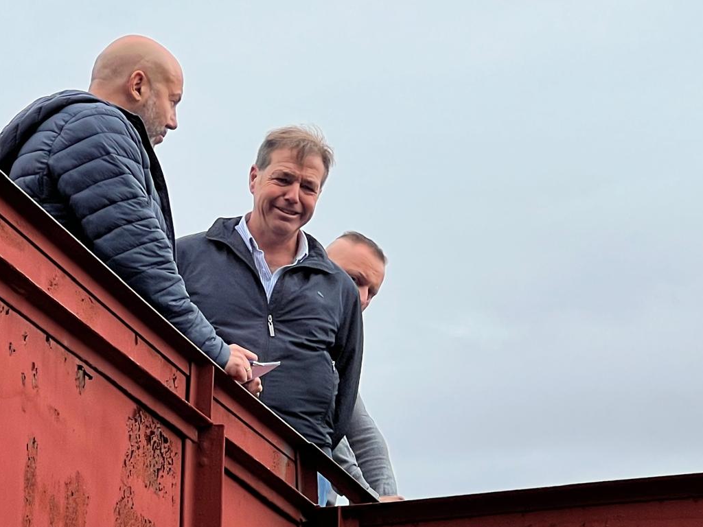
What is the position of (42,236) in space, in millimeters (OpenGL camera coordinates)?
(-885, 78, -4923)

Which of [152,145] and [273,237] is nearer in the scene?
[152,145]

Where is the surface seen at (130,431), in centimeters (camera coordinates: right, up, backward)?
(-69, -53, -540)

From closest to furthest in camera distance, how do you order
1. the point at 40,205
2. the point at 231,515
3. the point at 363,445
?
1. the point at 40,205
2. the point at 231,515
3. the point at 363,445

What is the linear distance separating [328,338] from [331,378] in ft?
0.52

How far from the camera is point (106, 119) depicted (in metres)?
5.44

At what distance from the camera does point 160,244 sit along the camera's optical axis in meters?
5.42

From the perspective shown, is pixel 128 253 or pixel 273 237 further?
pixel 273 237

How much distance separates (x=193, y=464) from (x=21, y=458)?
4.17 feet

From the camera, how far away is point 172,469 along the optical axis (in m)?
5.70

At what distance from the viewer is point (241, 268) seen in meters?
6.82

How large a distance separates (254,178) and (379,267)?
1.21 metres

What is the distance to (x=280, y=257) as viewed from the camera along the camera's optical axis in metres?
6.99

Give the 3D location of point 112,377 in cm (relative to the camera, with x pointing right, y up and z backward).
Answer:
(-73, -35, -528)

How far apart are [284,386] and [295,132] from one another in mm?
1057

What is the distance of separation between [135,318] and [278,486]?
135 cm

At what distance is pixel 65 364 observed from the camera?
4.99 m

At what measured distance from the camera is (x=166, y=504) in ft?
18.4

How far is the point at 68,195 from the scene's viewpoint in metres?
5.33

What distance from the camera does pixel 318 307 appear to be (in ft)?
22.3

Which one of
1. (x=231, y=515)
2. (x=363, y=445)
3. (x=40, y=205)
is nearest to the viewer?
(x=40, y=205)

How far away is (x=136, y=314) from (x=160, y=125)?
3.40ft

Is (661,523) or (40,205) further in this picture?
(661,523)
